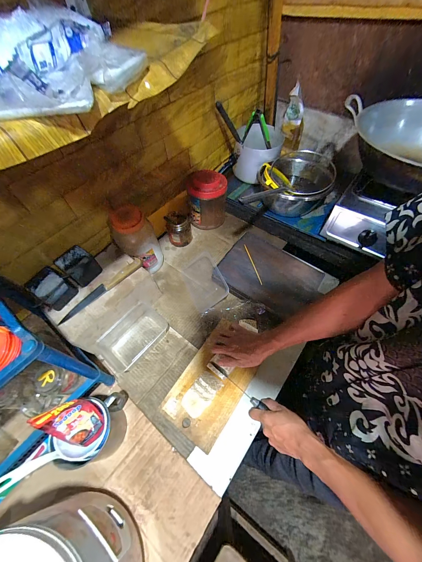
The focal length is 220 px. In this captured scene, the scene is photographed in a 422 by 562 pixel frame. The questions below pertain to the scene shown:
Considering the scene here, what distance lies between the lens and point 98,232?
65.5 centimetres

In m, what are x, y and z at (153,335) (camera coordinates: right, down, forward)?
(-0.173, 0.165, 0.673)

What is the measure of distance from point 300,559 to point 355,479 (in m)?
1.03

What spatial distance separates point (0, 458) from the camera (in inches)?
17.32

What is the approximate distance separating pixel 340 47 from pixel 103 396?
1248 millimetres

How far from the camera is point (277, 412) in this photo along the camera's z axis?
1.597 feet

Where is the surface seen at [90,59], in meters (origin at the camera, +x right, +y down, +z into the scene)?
(-0.132, -0.244, 0.245)

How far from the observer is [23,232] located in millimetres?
520

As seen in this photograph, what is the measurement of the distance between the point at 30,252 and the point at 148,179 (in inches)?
15.37

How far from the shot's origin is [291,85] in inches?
36.96

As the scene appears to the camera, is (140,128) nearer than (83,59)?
No

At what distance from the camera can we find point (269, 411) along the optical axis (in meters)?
0.49

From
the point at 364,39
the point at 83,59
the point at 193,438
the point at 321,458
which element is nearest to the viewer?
the point at 83,59

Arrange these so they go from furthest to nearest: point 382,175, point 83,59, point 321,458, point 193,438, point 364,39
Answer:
point 364,39, point 382,175, point 193,438, point 321,458, point 83,59

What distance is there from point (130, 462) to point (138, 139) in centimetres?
81.0

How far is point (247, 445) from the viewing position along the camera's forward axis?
20.37 inches

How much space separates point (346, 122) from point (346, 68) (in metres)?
0.16

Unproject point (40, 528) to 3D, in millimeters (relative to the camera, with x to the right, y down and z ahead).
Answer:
(-233, 340, 306)

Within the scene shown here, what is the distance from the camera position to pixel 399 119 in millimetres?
668

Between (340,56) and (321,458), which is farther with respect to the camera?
(340,56)

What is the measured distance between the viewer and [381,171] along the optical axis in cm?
60.2

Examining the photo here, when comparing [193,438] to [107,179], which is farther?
[107,179]

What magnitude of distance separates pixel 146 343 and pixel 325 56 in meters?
1.08
